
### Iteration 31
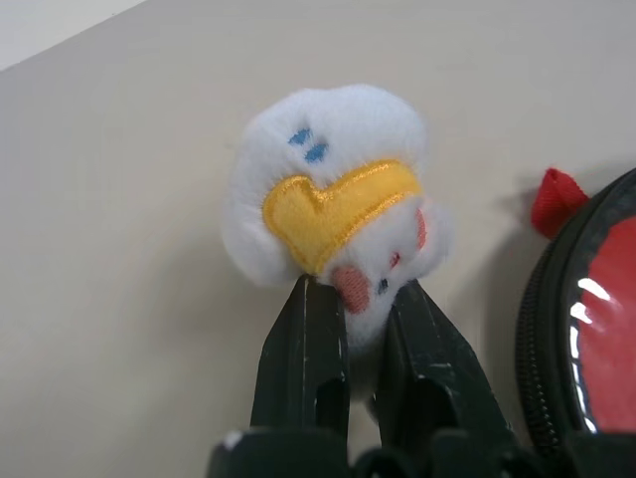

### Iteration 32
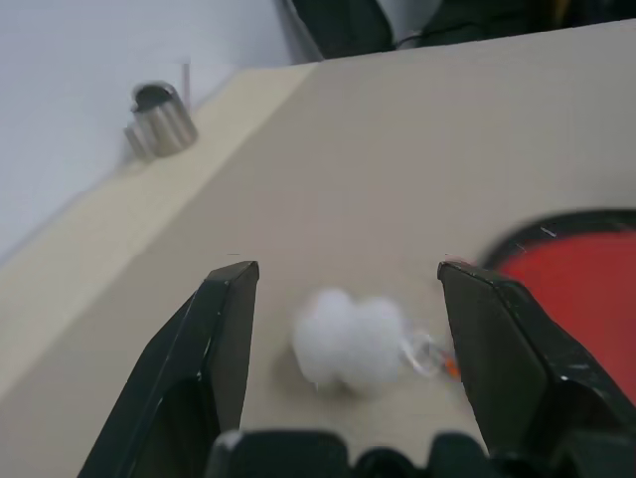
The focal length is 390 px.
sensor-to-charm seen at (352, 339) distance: 22.6cm
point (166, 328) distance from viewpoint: 6.9cm
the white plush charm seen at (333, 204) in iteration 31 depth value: 7.6cm
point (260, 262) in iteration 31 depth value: 8.6cm
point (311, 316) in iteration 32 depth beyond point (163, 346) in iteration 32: 17.5cm
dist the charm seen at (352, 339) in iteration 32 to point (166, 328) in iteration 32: 16.9cm
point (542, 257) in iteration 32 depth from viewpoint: 28.7cm
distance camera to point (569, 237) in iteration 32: 29.2cm
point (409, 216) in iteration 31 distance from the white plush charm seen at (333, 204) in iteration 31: 1.5cm
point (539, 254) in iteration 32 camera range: 28.9cm
